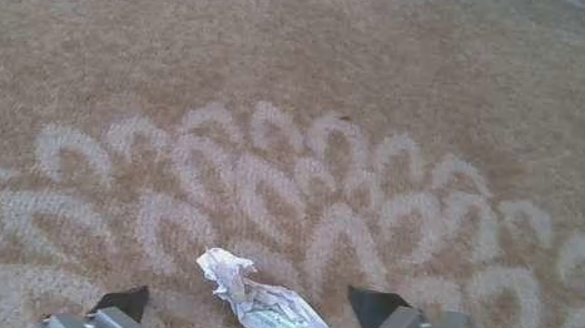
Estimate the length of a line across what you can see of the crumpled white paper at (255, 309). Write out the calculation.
Physical span ≈ 2.2 cm
Endpoints: (244, 327), (272, 286)
Span in pixels = sqrt((272 - 244)^2 + (327 - 286)^2) = 50 px
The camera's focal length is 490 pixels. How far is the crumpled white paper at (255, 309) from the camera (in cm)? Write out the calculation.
Depth = focal length * physical span / span in pixels = 490 * 2.2 / 50 = 21.6 cm
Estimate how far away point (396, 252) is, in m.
0.261
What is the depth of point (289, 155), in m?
0.299
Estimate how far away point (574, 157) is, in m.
0.352
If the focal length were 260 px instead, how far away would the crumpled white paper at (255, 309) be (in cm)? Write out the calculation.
Depth = focal length * physical span / span in pixels = 260 * 2.2 / 50 = 11.4 cm
